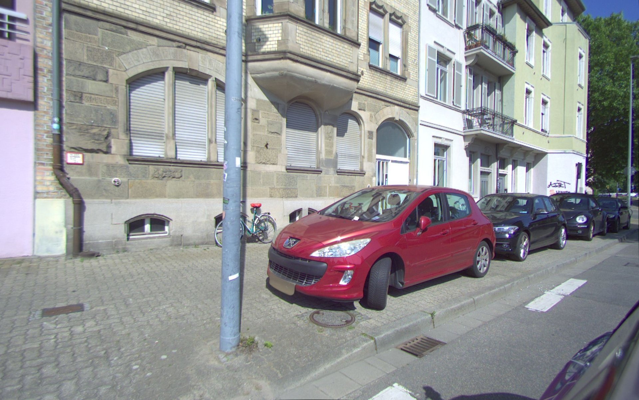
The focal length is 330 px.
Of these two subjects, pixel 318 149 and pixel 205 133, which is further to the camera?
pixel 318 149

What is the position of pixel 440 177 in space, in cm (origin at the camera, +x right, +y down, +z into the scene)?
(554, -80, 1467)

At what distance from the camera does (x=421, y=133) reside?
1273 centimetres

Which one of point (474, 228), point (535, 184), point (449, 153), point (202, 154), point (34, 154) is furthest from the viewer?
point (535, 184)

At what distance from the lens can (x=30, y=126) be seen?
18.6 ft

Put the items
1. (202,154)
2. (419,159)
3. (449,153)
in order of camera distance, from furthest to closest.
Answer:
(449,153) → (419,159) → (202,154)

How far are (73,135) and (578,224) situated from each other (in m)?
13.5

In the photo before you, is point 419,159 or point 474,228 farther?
point 419,159

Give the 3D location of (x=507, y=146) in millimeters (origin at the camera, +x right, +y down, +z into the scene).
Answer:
(10664, -2628, 18353)

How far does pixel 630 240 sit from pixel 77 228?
16472mm

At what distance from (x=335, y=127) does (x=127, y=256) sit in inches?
251

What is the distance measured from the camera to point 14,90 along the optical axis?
5.41 metres

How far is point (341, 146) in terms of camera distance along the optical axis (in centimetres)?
1033

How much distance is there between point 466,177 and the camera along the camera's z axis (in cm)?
1532

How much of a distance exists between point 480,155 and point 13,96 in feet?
55.8

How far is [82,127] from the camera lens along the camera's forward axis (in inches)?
235

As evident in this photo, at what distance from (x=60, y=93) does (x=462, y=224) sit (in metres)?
7.12

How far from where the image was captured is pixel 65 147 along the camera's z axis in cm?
590

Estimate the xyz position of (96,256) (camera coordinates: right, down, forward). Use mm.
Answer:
(-3913, 1027, 5894)

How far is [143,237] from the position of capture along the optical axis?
264 inches

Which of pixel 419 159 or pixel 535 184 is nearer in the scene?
pixel 419 159

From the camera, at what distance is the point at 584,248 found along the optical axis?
8.81 metres

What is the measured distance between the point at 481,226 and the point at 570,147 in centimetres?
2075
